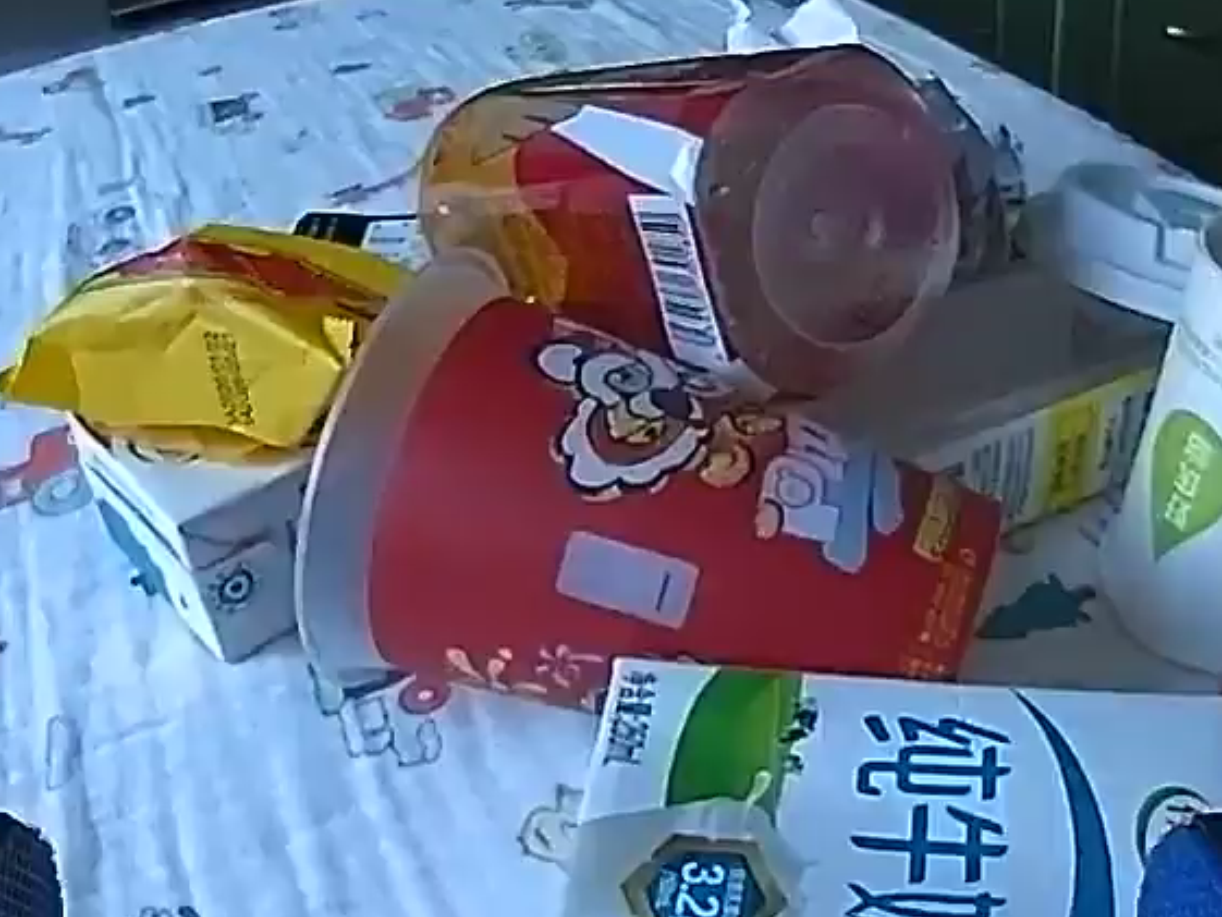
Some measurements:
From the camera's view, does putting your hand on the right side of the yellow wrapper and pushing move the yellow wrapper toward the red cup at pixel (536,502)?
no
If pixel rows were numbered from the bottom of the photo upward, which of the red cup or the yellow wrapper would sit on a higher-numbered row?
the yellow wrapper
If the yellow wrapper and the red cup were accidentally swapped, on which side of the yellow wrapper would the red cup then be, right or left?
left
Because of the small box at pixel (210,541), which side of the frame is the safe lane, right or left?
right
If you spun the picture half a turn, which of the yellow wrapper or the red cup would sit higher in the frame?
the red cup
